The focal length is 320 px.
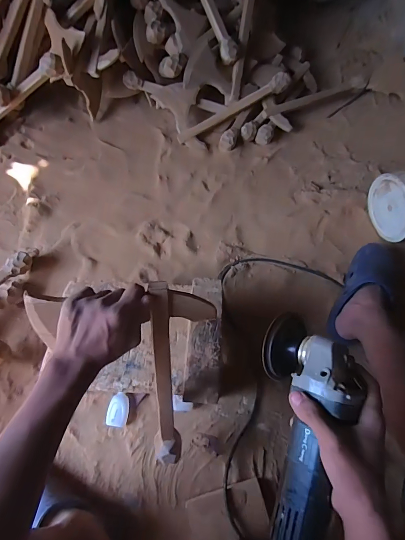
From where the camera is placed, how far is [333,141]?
1.01 meters

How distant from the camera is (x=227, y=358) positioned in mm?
753

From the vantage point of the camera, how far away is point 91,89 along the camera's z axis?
1008 millimetres

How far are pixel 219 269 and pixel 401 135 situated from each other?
2.316 ft

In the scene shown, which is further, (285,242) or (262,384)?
(285,242)

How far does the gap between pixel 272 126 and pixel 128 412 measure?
35.25 inches

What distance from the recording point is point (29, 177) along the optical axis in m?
0.95

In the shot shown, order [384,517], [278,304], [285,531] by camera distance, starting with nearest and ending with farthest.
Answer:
[384,517] < [285,531] < [278,304]

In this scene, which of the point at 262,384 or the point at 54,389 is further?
the point at 262,384

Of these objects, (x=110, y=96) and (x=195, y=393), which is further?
(x=110, y=96)

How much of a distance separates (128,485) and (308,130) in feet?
3.49

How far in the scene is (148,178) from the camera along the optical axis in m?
0.96

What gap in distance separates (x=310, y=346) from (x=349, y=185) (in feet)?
2.30

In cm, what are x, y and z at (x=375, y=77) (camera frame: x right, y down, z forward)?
(56.2, -62.6, 104.4)

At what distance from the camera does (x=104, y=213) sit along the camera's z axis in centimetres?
91.4

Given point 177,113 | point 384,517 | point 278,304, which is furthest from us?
point 177,113

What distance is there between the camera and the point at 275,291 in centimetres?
82.6

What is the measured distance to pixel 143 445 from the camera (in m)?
0.67

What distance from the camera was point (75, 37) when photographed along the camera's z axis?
848 mm

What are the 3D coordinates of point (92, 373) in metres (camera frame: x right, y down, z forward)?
(-0.133, 0.124, 0.386)

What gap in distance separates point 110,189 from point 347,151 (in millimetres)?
728

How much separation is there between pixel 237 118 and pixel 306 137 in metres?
0.23

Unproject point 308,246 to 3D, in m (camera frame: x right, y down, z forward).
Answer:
(0.287, -0.063, 0.869)
